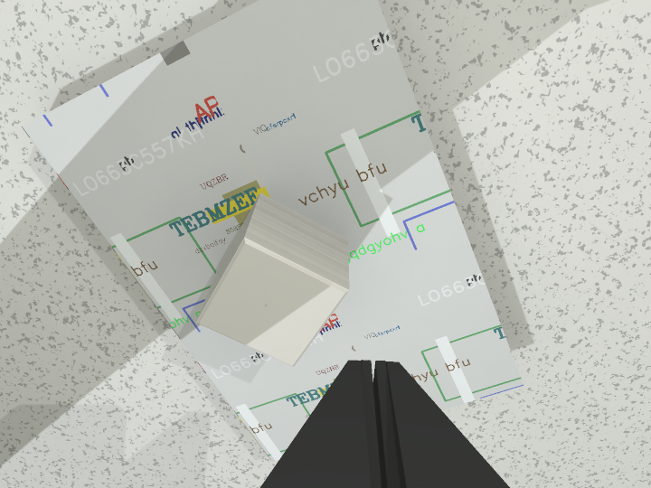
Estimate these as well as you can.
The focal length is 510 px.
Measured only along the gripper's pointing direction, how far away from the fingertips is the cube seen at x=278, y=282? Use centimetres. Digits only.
5.9
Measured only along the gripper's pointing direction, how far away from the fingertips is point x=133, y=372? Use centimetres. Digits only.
11.5
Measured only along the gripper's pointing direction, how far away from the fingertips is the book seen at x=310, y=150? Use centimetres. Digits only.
9.7
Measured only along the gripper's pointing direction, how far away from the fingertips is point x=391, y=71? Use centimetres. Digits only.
9.7
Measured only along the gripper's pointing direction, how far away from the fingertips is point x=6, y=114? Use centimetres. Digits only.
11.8
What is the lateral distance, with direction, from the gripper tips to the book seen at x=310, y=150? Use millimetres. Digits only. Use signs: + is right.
-17
